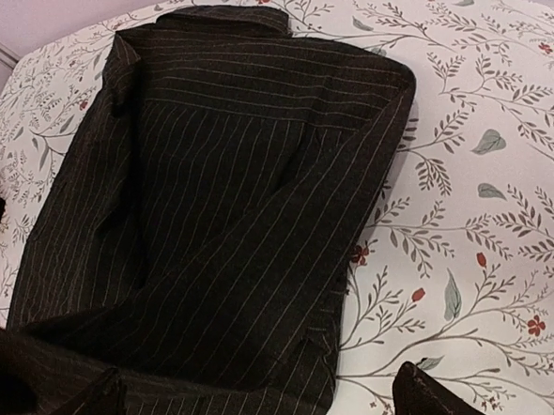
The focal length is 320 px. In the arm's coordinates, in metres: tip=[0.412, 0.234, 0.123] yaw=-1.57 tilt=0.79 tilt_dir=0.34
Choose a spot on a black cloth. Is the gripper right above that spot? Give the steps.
Black cloth: pixel (217, 187)
Going straight down, the gripper lands at: (314, 349)
Offset right in the picture ≈ -0.067 m
Offset up in the picture ≈ 0.121 m
Picture right, in the arm's axes = (cos(yaw), sin(yaw)) = (cos(-1.57), sin(-1.57)) = (0.001, -1.000)
Picture up, in the arm's axes = (-sin(yaw), cos(yaw)) = (1.000, 0.001)
Move = offset right × picture right + offset up × picture up = -0.067 × (0.001, -1.000) + 0.121 × (1.000, 0.001) = (0.121, 0.067) m
Target = tip + move = (0.412, 0.234) + (0.121, 0.067) = (0.533, 0.301) m
Distance to move = √(0.121² + 0.067²) = 0.138 m
Lined up (within 0.02 m)? 0.138 ≥ 0.02, so no
